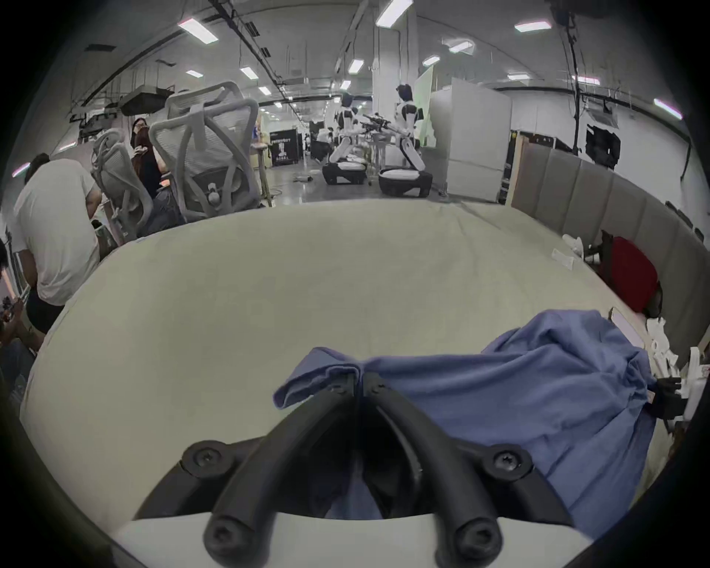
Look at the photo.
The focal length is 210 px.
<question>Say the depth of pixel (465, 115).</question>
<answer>roughly 192.4 cm</answer>
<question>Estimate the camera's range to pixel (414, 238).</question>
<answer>roughly 47.0 cm</answer>
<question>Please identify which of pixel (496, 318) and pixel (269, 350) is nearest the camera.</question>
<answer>pixel (269, 350)</answer>
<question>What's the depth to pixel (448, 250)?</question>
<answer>roughly 42.8 cm</answer>
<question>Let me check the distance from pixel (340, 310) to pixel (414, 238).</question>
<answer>roughly 28.1 cm</answer>
